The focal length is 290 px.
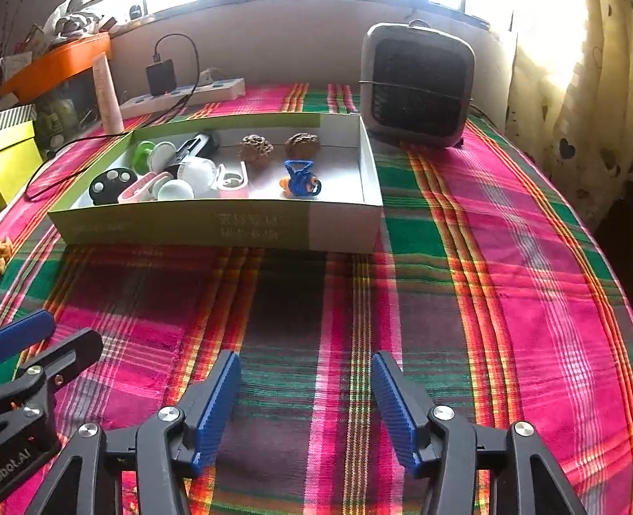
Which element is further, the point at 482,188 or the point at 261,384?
the point at 482,188

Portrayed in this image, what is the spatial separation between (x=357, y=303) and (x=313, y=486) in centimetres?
9.0

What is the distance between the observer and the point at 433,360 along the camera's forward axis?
0.122 metres

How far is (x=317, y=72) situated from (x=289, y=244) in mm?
511

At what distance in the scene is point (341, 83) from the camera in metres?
0.521

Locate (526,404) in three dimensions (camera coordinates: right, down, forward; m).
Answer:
(0.107, 0.069, 0.102)

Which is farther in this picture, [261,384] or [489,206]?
[489,206]

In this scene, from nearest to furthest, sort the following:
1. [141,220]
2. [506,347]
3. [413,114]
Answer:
1. [506,347]
2. [141,220]
3. [413,114]

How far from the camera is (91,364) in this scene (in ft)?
0.343

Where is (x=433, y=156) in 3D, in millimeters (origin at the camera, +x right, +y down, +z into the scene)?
(120, -105, 269)

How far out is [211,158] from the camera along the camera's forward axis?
0.249 meters

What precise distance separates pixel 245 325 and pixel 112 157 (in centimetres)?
22.8

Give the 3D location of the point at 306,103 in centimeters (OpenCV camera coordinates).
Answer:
(-1.3, -22.9, 38.6)

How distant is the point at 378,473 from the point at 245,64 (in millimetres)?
662

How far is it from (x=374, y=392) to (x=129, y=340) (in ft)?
0.406

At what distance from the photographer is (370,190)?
0.178 metres

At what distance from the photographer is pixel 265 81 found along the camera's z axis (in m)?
0.523

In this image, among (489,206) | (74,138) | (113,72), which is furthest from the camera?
(113,72)

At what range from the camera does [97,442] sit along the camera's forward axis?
0.047 meters

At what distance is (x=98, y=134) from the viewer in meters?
0.379

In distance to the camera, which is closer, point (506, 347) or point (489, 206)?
point (506, 347)

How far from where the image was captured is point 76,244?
0.568ft

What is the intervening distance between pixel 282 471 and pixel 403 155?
27.2 cm
